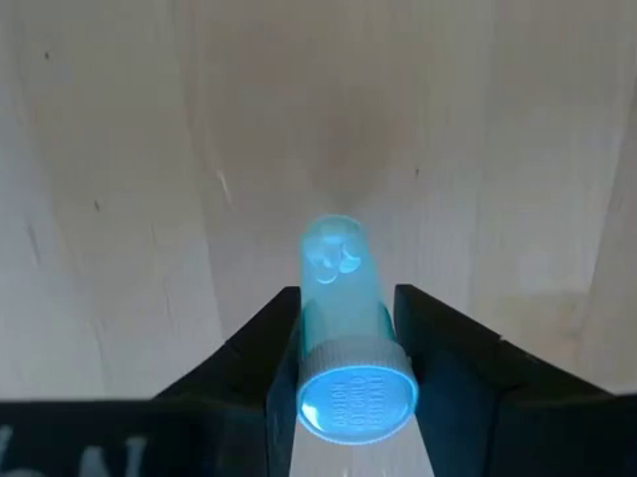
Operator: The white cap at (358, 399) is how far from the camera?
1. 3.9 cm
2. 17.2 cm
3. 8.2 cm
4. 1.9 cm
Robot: 3
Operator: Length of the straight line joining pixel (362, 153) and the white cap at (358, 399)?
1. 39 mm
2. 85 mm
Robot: 2
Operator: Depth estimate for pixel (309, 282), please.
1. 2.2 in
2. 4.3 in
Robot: 2
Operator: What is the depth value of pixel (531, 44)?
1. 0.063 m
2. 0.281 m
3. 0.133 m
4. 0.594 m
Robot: 3
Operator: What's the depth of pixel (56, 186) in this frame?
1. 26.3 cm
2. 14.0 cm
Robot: 2
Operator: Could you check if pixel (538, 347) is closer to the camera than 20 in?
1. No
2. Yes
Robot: 2
